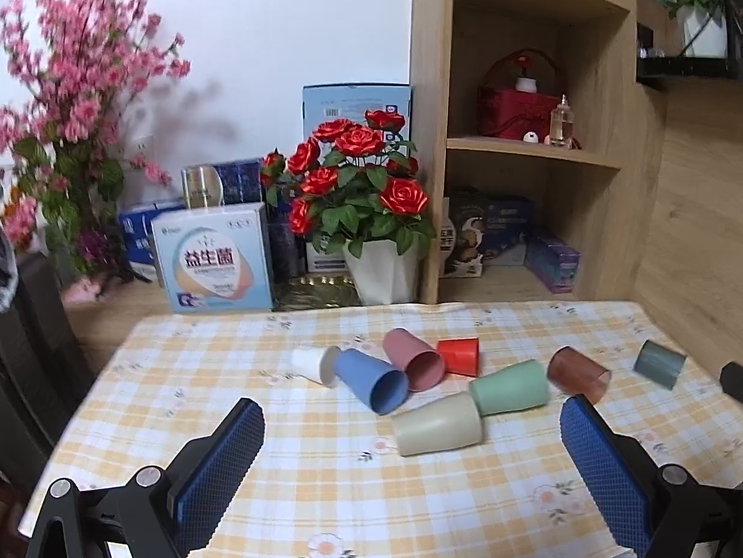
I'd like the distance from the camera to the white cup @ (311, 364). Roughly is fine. 54 cm
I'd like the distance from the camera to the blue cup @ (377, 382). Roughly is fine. 53 cm
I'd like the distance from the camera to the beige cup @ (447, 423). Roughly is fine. 43 cm
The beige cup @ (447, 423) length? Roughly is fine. 11 cm
